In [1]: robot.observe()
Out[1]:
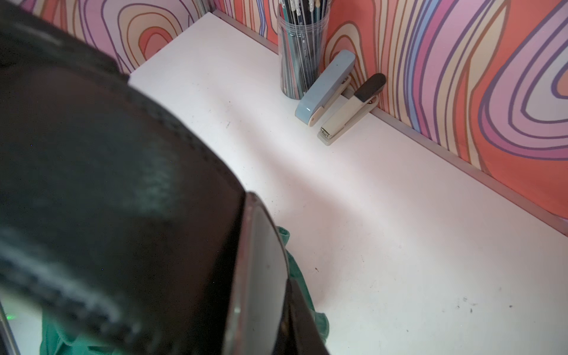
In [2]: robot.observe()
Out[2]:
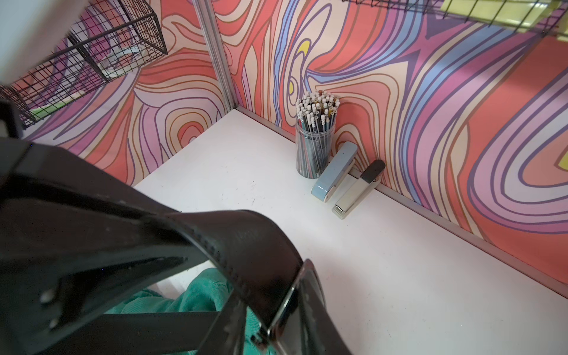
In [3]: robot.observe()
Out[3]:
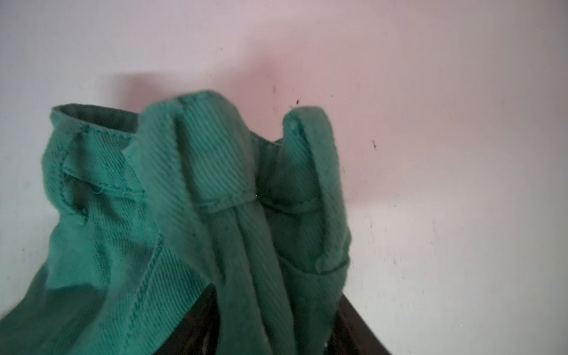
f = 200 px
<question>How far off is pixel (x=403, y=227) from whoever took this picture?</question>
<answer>16.2 cm</answer>
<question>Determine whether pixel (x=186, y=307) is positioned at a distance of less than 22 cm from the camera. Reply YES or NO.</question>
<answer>YES</answer>
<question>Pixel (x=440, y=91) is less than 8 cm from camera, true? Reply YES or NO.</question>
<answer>NO</answer>
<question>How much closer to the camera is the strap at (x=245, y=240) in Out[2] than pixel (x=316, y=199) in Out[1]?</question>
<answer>27.2 cm</answer>
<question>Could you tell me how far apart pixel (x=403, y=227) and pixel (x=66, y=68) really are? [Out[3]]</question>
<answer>29.1 cm</answer>
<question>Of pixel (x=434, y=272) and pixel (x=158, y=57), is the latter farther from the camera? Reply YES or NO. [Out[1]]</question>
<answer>YES</answer>
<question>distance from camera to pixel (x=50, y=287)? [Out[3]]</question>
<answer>12.1 cm</answer>
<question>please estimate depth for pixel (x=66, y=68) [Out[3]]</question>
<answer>15.4 cm</answer>
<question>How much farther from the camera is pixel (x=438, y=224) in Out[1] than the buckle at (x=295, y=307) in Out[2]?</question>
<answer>26.2 cm</answer>
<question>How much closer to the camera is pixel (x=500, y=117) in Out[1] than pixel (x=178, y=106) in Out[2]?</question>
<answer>30.3 cm</answer>
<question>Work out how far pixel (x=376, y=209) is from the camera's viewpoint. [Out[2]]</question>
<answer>45.9 cm</answer>
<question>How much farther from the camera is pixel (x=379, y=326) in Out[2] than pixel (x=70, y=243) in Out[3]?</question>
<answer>22.4 cm</answer>
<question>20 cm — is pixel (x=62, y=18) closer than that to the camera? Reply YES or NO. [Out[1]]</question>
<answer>NO</answer>
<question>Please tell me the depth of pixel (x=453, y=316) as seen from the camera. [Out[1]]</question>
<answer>29.1 cm</answer>
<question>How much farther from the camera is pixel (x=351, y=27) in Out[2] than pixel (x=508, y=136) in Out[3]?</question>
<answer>18.6 cm</answer>
